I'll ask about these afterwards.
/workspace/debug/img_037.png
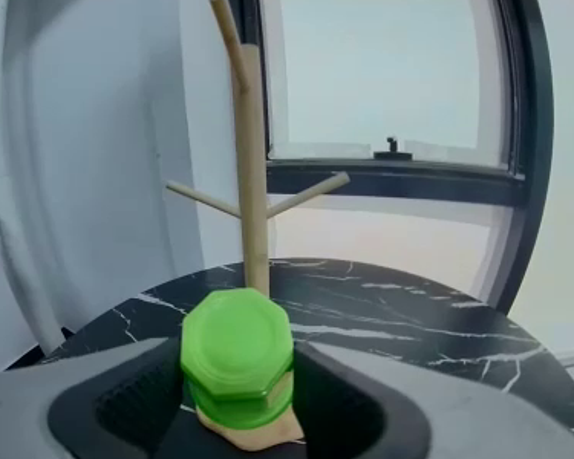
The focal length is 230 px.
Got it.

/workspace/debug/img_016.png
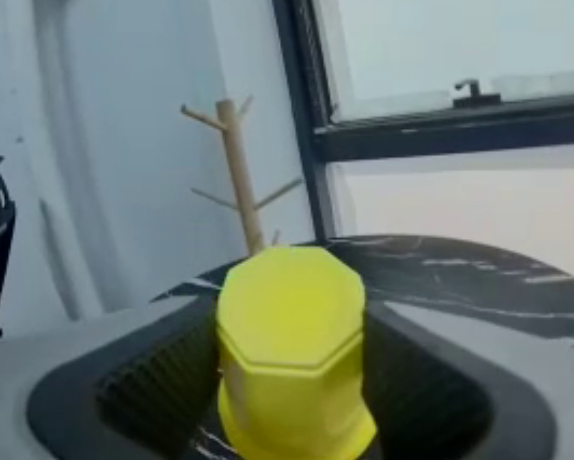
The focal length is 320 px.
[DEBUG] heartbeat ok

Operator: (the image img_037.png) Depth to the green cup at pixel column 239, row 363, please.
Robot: The distance from the camera to the green cup at pixel column 239, row 363 is 9.2 centimetres.
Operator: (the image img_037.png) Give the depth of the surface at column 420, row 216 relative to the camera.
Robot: The depth at the surface at column 420, row 216 is 73.8 centimetres.
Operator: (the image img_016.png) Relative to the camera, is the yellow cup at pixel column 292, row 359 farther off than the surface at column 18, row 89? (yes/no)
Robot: no
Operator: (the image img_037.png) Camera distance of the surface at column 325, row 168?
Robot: In camera coordinates, the surface at column 325, row 168 has a depth of 69.5 centimetres.
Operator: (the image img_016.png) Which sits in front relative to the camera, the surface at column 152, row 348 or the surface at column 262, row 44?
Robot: Between the surface at column 152, row 348 and the surface at column 262, row 44, the one more in the foreground is the surface at column 152, row 348.
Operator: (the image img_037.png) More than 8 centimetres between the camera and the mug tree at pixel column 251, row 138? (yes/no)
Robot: yes
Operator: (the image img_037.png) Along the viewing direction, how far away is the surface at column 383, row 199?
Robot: The camera is separated from the surface at column 383, row 199 by 73.9 centimetres.
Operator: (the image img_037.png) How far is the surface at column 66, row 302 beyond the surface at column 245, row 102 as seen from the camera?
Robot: Along the viewing axis, the surface at column 66, row 302 lies beyond the surface at column 245, row 102 by 68.2 centimetres.
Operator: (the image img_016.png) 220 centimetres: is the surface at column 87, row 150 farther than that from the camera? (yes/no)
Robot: no
